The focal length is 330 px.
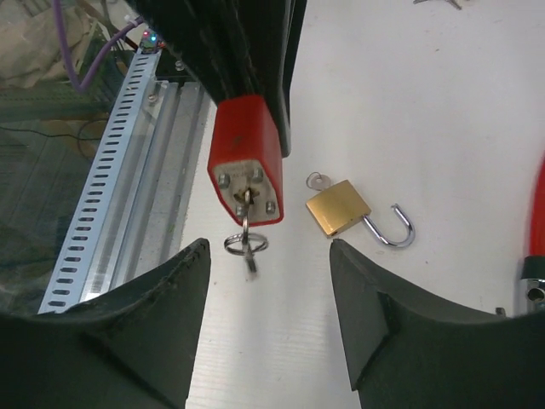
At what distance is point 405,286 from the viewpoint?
9.1 centimetres

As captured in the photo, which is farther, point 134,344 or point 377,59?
point 377,59

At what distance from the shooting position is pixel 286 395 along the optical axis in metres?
0.258

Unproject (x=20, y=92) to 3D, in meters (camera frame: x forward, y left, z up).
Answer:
(0.710, 0.549, 0.248)

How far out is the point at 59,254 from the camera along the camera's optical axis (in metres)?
0.340

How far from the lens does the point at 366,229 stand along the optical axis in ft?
1.016

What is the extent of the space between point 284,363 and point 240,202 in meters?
0.209

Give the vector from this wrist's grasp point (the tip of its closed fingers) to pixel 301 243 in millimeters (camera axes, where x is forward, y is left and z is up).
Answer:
(162, -28, -17)

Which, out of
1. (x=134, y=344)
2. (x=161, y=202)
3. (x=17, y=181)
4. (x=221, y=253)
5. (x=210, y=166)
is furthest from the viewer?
(x=17, y=181)

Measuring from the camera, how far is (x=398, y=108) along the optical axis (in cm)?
36.6

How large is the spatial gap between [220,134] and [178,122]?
1.067ft

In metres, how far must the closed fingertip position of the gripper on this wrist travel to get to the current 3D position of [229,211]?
0.044

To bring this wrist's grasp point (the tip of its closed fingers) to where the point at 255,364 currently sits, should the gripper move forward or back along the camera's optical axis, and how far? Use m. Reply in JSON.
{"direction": "forward", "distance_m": 0.121}

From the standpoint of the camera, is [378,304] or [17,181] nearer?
[378,304]

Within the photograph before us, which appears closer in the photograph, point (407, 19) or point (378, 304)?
point (378, 304)

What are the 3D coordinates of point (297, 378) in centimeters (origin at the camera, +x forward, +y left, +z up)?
(26.3, -1.9, -13.7)

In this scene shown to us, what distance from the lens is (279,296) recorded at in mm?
292

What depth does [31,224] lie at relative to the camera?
0.357 metres

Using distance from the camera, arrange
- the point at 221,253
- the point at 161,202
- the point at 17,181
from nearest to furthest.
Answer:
the point at 221,253, the point at 161,202, the point at 17,181

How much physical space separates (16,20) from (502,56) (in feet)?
3.420

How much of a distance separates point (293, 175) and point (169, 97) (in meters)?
0.202

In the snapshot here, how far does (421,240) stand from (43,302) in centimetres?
36.3

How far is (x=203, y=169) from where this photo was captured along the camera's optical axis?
361mm

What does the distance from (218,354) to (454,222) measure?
24.1cm

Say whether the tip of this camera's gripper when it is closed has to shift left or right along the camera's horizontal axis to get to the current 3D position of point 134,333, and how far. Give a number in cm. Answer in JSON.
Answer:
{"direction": "left", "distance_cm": 2.7}

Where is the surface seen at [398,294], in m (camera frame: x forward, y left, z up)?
(0.084, -0.032, -0.022)

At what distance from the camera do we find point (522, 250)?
28.5cm
